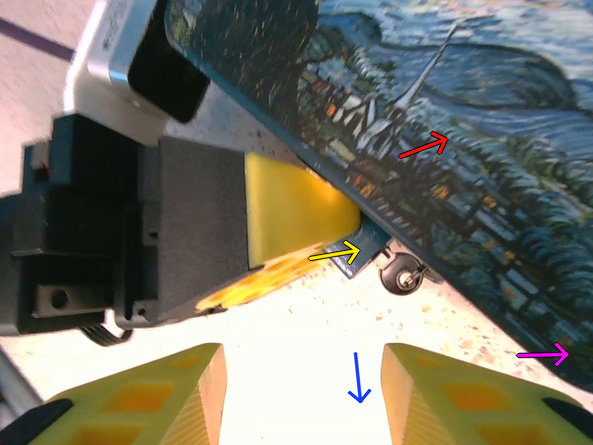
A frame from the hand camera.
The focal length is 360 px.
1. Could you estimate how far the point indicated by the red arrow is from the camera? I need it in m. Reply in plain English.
About 0.081 m from the camera.
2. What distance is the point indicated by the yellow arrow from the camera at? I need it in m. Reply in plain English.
About 0.120 m from the camera.
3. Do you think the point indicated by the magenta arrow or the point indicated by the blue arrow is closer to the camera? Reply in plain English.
The point indicated by the magenta arrow, it seems.
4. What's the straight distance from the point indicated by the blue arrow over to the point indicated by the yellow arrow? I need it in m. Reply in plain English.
About 0.084 m, straight-line.
